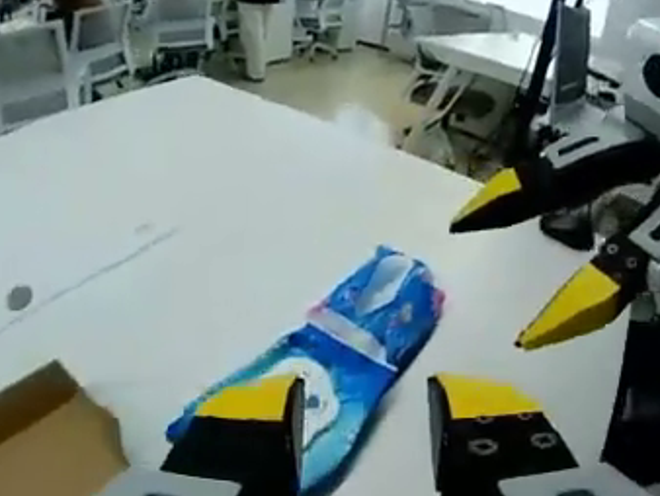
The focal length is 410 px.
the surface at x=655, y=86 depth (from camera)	5.5 in
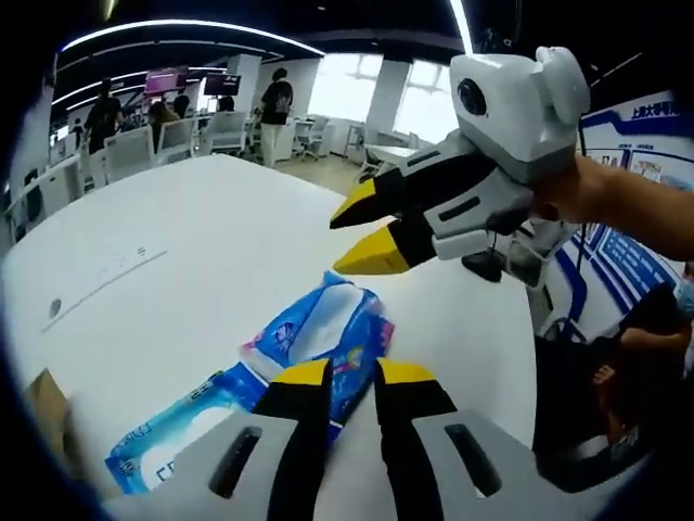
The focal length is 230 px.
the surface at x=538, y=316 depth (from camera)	64.9 in
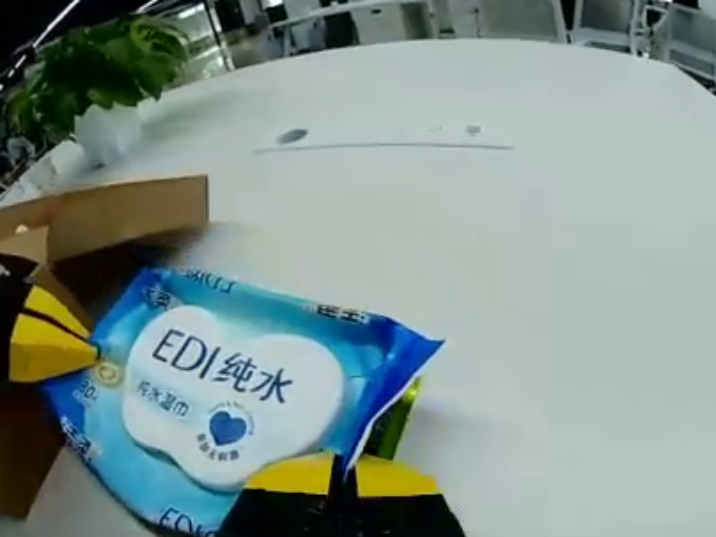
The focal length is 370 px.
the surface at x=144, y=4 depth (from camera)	169.2 in
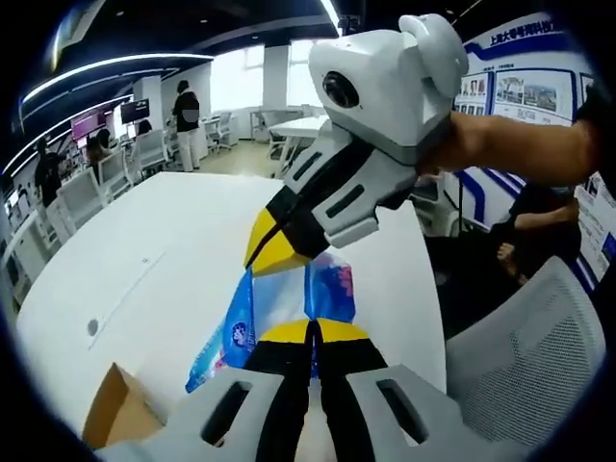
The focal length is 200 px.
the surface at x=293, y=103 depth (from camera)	159.9 in
